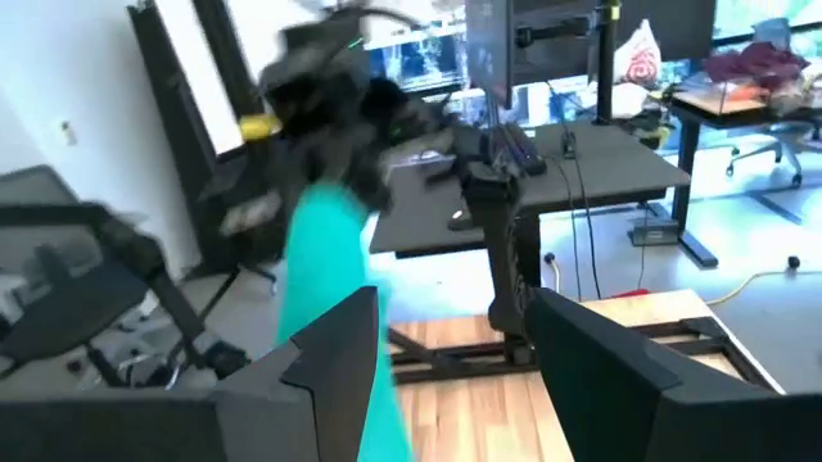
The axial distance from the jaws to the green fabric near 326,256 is 8.2 centimetres.
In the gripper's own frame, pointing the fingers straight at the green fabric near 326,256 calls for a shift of 5.4 centimetres to the left and 2.3 centimetres down.
